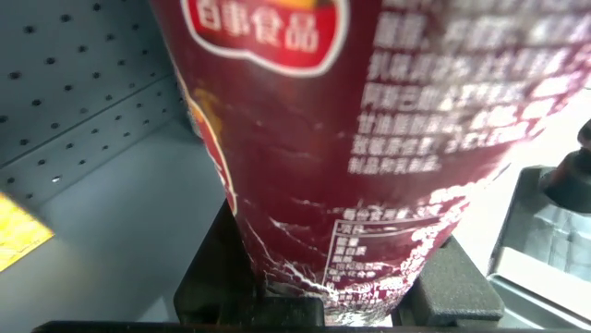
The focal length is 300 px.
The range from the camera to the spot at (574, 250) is 42 centimeters.
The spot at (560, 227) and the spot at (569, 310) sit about 13 centimeters from each other.
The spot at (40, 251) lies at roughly 24 centimeters from the camera.
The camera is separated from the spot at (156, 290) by 23 centimeters.
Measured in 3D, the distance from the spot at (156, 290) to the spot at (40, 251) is 10 centimeters.
